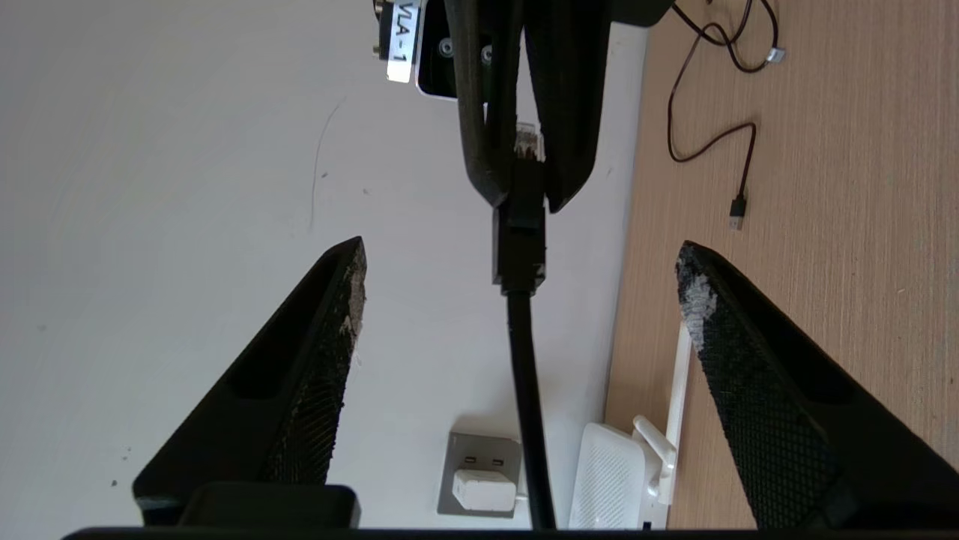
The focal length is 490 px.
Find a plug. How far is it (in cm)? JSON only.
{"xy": [737, 208], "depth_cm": 42.1}
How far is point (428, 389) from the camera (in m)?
0.532
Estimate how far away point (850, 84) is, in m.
0.352
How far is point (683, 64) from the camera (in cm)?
55.4
